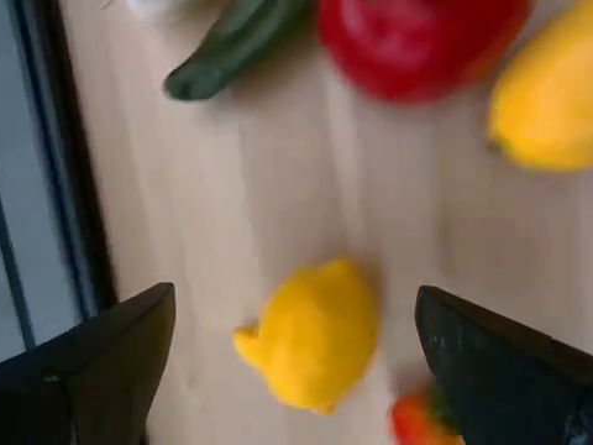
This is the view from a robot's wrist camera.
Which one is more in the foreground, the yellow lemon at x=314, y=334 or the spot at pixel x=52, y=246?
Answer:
the yellow lemon at x=314, y=334
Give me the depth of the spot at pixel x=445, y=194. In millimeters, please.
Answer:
approx. 187 mm
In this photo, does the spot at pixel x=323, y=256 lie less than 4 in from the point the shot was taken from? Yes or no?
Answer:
no
